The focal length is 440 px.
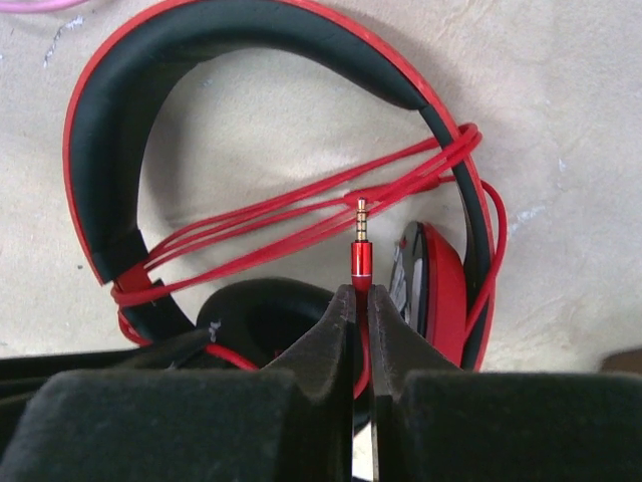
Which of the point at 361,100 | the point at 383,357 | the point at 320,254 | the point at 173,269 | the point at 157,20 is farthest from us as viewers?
the point at 173,269

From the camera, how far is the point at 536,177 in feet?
0.598

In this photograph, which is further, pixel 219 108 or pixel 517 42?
pixel 219 108

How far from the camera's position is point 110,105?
0.166 m

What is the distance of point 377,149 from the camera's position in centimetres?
19.0

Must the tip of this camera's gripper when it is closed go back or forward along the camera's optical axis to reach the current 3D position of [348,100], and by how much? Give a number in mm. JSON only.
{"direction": "forward", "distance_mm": 33}

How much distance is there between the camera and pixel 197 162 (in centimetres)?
21.0

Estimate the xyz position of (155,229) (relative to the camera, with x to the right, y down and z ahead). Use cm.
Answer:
(-8.4, -0.6, 23.4)

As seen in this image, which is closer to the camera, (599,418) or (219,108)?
(599,418)

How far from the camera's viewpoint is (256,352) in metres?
0.199

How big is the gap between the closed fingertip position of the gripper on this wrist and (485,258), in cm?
4.7

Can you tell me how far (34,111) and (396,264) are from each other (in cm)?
18.0

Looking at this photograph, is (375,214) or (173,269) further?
(173,269)

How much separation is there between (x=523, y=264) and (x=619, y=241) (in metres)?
0.045

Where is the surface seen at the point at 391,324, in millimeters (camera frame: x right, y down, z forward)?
(17, 20, 103)

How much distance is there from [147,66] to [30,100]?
3.42 inches

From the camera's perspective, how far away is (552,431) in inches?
1.17

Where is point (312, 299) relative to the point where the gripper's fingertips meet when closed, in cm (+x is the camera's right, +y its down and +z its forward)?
(-1.8, 1.1, 6.4)

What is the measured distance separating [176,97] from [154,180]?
43 millimetres

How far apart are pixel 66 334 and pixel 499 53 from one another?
292 millimetres

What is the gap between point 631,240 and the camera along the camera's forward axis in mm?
188

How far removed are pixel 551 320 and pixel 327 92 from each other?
16.2 cm

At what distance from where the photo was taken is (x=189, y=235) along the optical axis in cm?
23.1

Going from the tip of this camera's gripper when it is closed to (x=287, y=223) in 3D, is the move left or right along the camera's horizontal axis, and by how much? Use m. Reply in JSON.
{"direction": "left", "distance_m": 0.030}

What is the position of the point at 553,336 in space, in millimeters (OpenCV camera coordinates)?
(126, 52, 224)

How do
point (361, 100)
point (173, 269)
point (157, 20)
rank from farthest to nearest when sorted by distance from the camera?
1. point (173, 269)
2. point (361, 100)
3. point (157, 20)

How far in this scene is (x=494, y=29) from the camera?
0.158 metres
